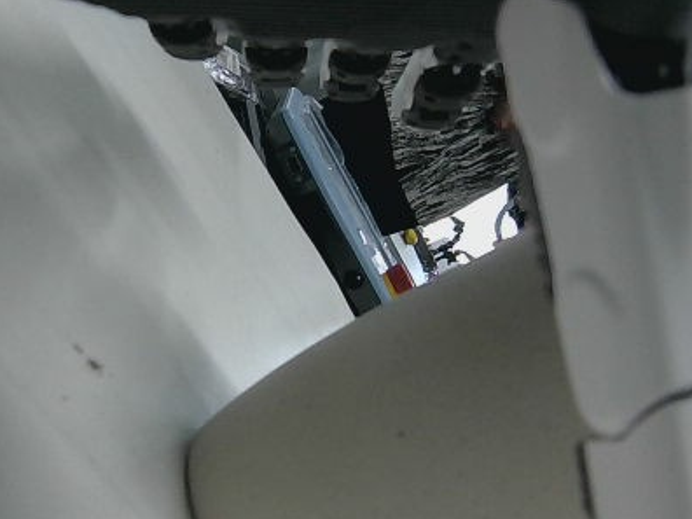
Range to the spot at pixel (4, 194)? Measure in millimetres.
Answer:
178 mm
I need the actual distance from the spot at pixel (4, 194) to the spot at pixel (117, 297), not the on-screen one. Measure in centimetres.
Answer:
4.5 cm
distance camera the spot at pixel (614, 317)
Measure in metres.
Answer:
0.086 m
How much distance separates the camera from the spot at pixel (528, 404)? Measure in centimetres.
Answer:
16.5 cm
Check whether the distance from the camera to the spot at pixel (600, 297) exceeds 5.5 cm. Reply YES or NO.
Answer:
YES
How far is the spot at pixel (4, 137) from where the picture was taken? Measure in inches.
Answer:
7.5 in
